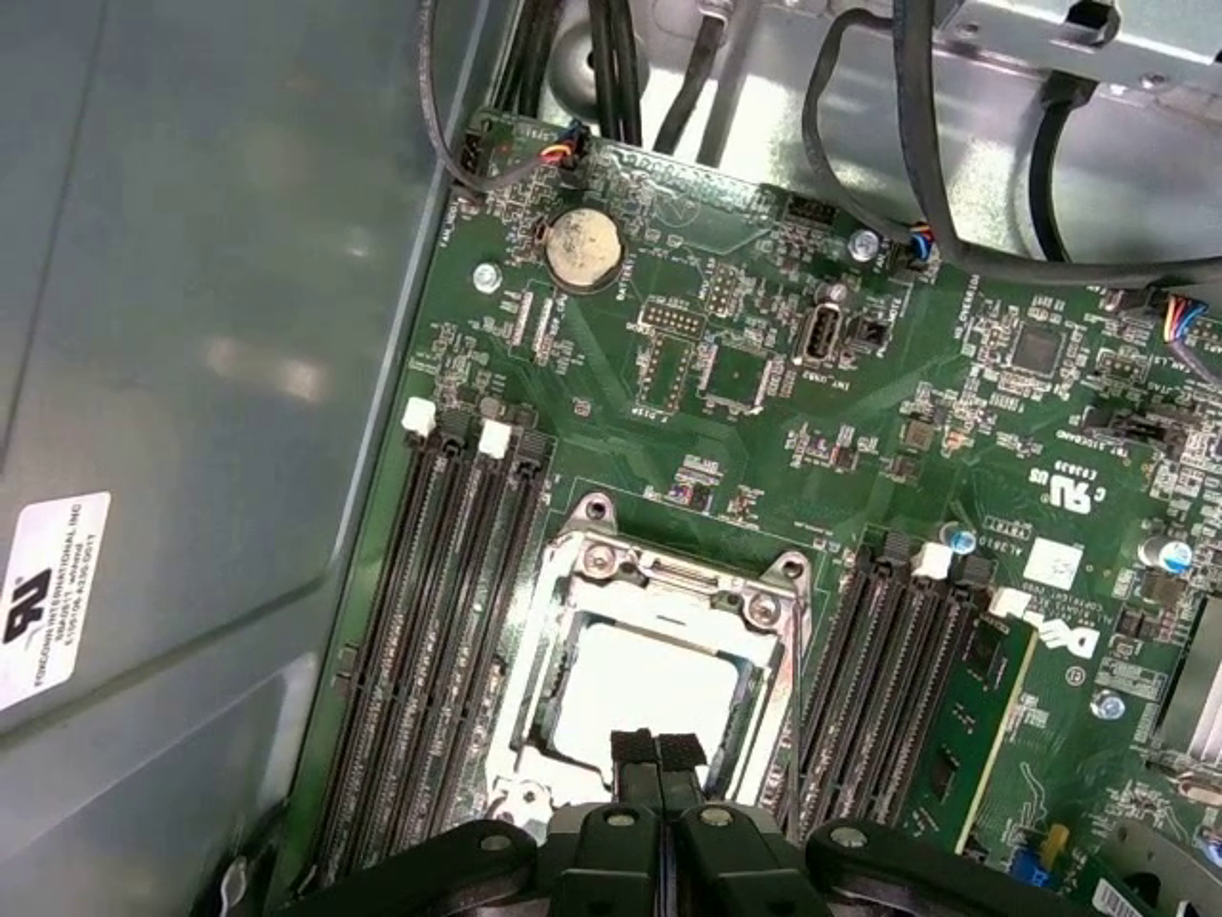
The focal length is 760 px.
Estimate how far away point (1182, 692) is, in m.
0.198
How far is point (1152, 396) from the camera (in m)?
0.197
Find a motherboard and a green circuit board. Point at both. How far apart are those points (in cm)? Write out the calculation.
Motherboard: at (829, 505), depth ≈ 20.5 cm
Green circuit board: at (669, 386), depth ≈ 20.5 cm
Difference in the image plane ≈ 5.4 cm
Depth difference = 20.5 - 20.5 = 0.0 cm
Distance = √(difference in the image plane² + depth difference²) = √(5.4² + 0.0²) = 5.4 cm
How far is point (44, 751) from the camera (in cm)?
11.4
